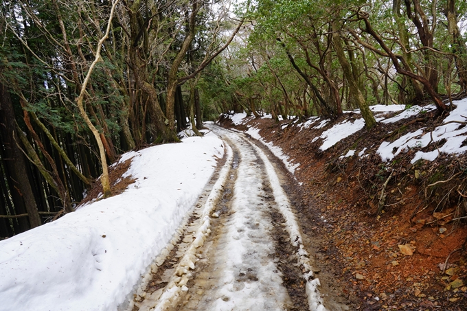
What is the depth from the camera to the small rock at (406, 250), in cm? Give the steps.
Edge pixels: (399, 250), (413, 250)
Actual size across the view ~ 22.1 cm
Apparent size = 413 - 399 = 14 px
Focal length ~ 240 px
Depth = focal length * actual size / apparent size = 240 * 22.1 / 14 = 378.9 cm
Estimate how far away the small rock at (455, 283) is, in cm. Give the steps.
Edge pixels: (450, 286), (462, 280)
Actual size across the view ~ 15.6 cm
Apparent size = sqrt((462 - 450)**2 + (286 - 280)**2) = 13 px
Depth = focal length * actual size / apparent size = 240 * 15.6 / 13 = 288.0 cm
